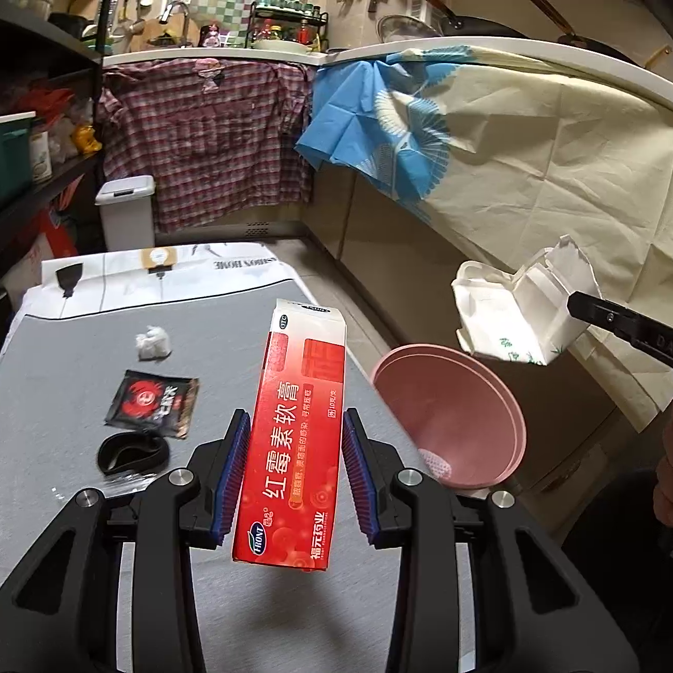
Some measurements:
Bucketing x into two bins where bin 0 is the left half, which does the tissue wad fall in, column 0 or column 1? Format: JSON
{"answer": "column 0"}
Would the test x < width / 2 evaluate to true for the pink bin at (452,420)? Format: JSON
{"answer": "no"}
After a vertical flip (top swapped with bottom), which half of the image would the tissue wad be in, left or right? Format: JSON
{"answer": "left"}
